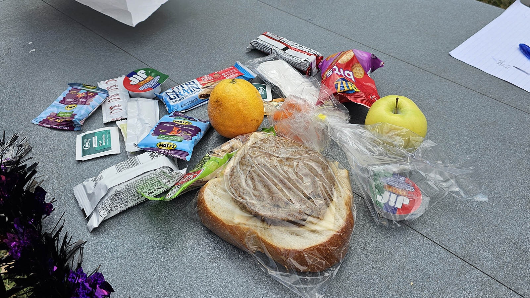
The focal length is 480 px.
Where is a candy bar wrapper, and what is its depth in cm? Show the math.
Pixel: (126, 186)
Endpoints: (80, 206), (175, 164)
Span in pixels = √((175 - 80)² + (206 - 164)²) = 104 px
True span ≈ 11.7 cm
Depth = focal length · true span / span in pixels = 480 · 11.7 / 104 = 54.0 cm
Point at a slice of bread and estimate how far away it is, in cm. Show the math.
Pixel: (285, 236)
Endpoints: (198, 215), (351, 235)
Span in pixels = √((351 - 198)² + (235 - 215)²) = 154 px
True span ≈ 15.4 cm
Depth = focal length · true span / span in pixels = 480 · 15.4 / 154 = 48.0 cm
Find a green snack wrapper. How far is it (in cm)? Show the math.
Pixel: (209, 166)
Endpoints: (150, 199), (271, 127)
Span in pixels = √((271 - 150)² + (199 - 127)²) = 141 px
True span ≈ 15.7 cm
Depth = focal length · true span / span in pixels = 480 · 15.7 / 141 = 53.4 cm
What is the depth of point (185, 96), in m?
0.662
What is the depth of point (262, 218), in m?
0.486
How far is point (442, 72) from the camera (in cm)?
72.9
